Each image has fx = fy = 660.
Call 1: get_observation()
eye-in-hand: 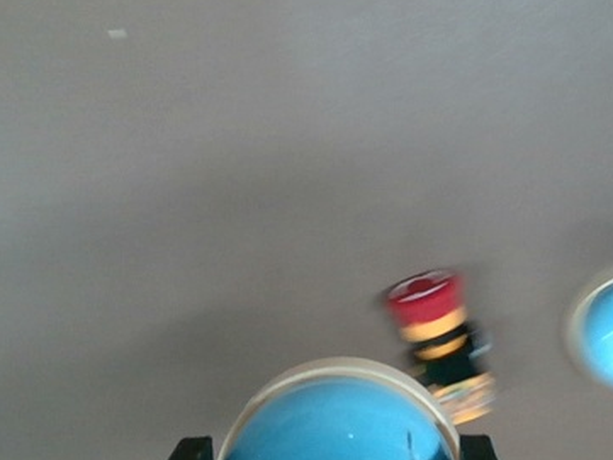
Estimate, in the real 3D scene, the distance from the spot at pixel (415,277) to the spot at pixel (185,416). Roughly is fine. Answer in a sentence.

The spot at pixel (415,277) and the spot at pixel (185,416) are 153 mm apart.

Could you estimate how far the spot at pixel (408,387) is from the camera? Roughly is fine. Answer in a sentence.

The spot at pixel (408,387) is at a depth of 161 mm.

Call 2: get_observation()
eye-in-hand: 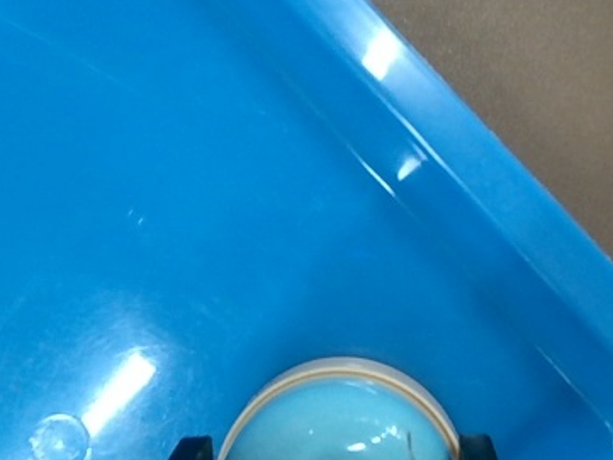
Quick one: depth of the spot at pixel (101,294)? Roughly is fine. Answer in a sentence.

The camera sees the spot at pixel (101,294) at a depth of 187 mm.

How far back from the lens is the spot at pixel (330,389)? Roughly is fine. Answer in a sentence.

The camera is separated from the spot at pixel (330,389) by 150 mm.

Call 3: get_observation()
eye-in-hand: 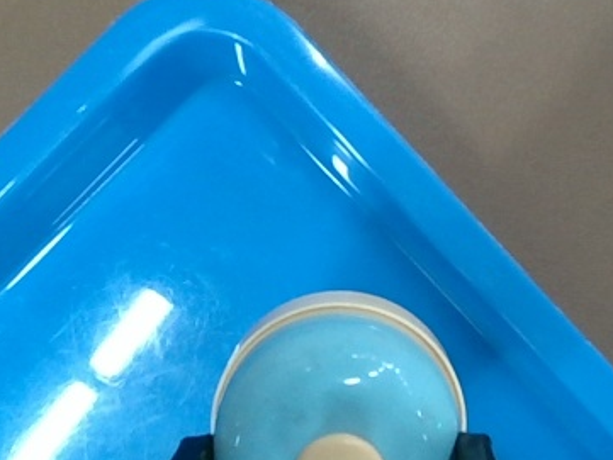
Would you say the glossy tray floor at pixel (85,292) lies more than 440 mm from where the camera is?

No

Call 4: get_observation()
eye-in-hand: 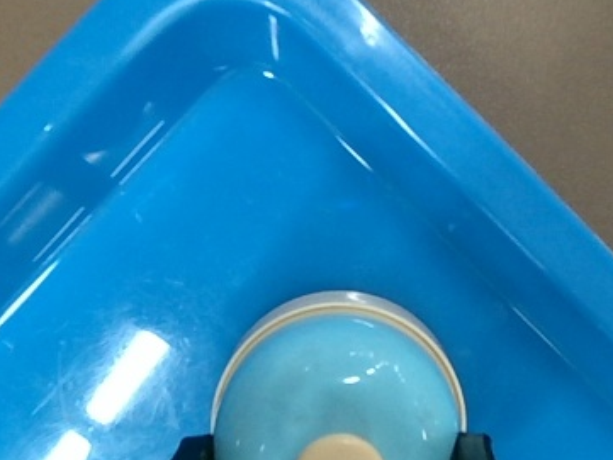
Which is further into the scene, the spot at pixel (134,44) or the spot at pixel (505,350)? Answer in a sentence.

For the spot at pixel (134,44) versus the spot at pixel (505,350), the deeper object is the spot at pixel (505,350).

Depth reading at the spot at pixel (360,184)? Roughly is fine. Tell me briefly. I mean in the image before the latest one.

The depth of the spot at pixel (360,184) is 211 mm.

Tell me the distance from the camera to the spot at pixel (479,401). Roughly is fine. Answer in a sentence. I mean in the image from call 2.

The distance between the lens and the spot at pixel (479,401) is 176 mm.

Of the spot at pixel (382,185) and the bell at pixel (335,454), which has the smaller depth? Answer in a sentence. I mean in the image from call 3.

Of the spot at pixel (382,185) and the bell at pixel (335,454), the camera is closer to the bell at pixel (335,454).

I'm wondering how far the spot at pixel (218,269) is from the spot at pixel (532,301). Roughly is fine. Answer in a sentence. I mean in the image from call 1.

The direct distance between the spot at pixel (532,301) and the spot at pixel (218,269) works out to 173 mm.

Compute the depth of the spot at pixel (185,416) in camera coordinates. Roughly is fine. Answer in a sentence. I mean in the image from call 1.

Relative to the camera, the spot at pixel (185,416) sits at a depth of 383 mm.

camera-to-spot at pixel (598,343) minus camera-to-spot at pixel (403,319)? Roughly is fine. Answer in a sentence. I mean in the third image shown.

The depth gap between the spot at pixel (403,319) and the farther spot at pixel (598,343) is 65 mm.

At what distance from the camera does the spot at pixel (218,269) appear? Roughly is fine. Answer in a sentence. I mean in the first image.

From the lens, the spot at pixel (218,269) is about 364 mm away.

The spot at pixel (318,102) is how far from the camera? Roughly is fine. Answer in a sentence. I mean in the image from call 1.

Looking through the camera, the spot at pixel (318,102) is about 342 mm away.

